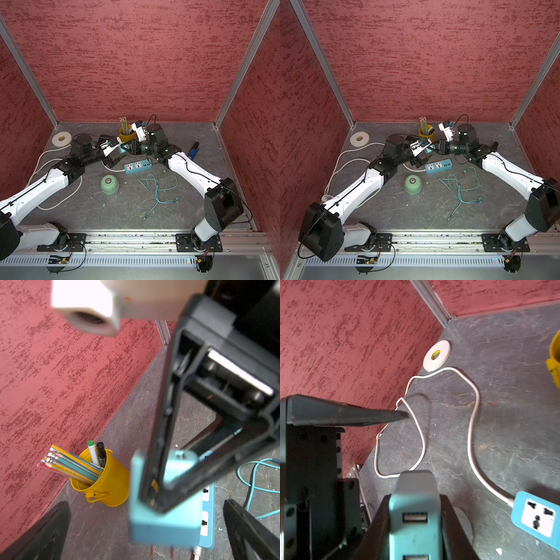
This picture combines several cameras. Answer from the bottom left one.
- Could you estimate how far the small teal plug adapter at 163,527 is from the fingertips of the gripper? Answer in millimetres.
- 17 mm
